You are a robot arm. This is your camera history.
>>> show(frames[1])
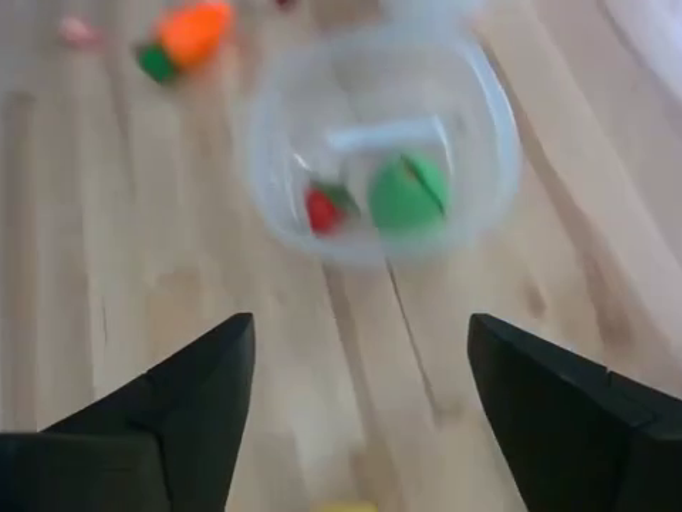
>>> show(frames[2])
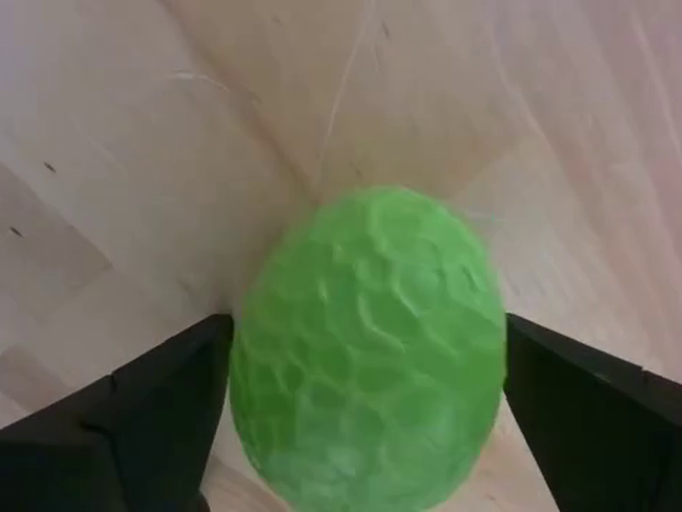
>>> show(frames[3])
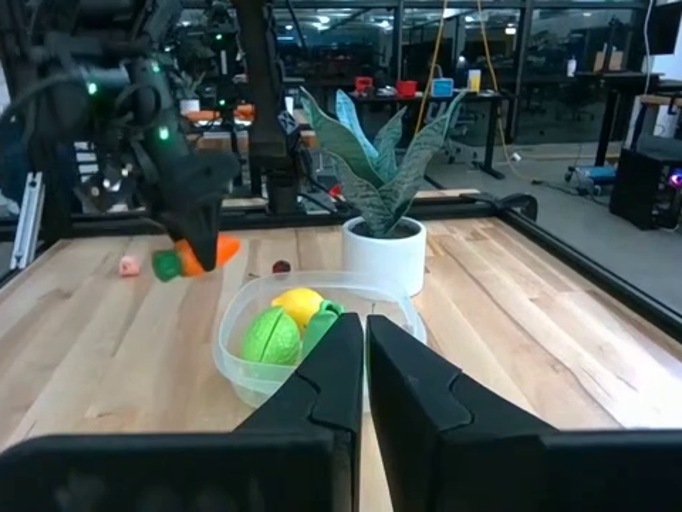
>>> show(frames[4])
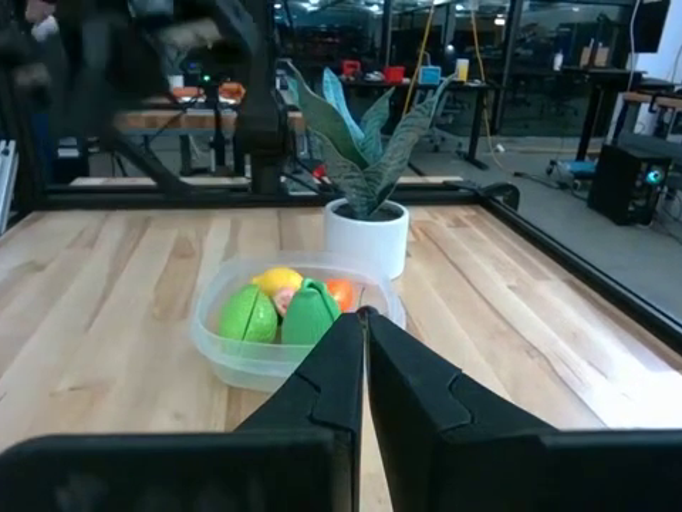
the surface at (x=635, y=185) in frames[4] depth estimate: 125.2 inches
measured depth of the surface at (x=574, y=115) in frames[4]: 188.8 inches
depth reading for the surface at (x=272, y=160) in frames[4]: 28.7 inches
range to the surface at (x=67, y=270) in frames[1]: 13.9 inches
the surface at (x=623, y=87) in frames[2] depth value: 4.0 inches
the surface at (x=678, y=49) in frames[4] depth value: 137.5 inches
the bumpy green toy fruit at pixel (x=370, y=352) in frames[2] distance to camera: 3.1 inches
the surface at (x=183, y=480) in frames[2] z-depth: 3.1 inches
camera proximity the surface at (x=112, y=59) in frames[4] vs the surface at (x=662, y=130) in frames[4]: The surface at (x=112, y=59) in frames[4]
